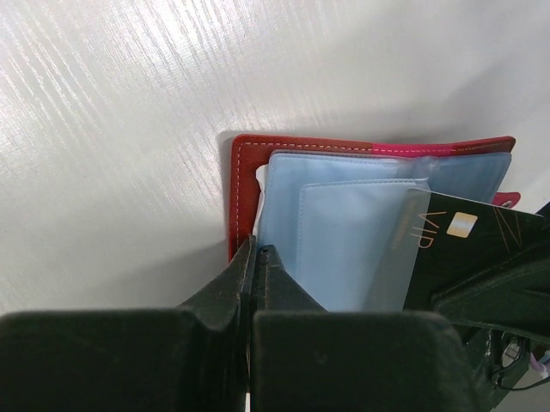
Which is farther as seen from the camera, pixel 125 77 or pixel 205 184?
pixel 205 184

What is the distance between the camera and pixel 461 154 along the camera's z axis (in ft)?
0.512

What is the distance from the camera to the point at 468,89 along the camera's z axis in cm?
20.4

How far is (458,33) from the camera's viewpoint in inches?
7.35

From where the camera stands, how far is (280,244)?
149 millimetres

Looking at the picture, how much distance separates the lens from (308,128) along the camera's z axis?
15.3 cm

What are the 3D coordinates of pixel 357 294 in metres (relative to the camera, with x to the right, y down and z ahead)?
(0.042, 0.045, 0.176)

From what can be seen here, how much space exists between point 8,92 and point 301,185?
0.337ft

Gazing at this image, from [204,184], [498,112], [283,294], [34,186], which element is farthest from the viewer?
[498,112]

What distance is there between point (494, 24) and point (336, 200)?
0.522 feet

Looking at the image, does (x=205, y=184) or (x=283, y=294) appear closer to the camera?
(x=283, y=294)

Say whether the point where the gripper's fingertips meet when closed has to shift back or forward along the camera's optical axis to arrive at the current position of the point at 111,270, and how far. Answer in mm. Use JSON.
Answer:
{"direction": "back", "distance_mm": 23}

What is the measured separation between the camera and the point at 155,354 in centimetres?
3.1

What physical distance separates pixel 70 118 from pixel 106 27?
0.102ft

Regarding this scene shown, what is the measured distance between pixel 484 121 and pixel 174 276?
21.5 centimetres

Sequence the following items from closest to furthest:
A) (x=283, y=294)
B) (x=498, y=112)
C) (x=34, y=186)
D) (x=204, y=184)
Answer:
(x=283, y=294)
(x=34, y=186)
(x=204, y=184)
(x=498, y=112)

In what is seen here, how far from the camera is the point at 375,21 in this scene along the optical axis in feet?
0.516

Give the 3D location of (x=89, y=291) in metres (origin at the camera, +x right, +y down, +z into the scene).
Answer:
(-0.070, 0.030, 0.124)

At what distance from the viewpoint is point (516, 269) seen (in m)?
0.133

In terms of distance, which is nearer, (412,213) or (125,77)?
(125,77)

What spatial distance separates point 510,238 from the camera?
13.6cm

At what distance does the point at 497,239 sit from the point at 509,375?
30.1 cm

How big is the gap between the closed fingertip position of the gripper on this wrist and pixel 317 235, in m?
0.026

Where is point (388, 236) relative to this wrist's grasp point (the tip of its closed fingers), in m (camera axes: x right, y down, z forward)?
(0.060, -0.006, 0.013)

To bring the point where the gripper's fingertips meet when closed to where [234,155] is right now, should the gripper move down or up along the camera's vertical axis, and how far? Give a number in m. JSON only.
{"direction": "up", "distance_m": 0.040}

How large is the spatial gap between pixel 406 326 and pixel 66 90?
0.389 ft

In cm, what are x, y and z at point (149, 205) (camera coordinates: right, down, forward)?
(-4.8, -0.2, 12.7)
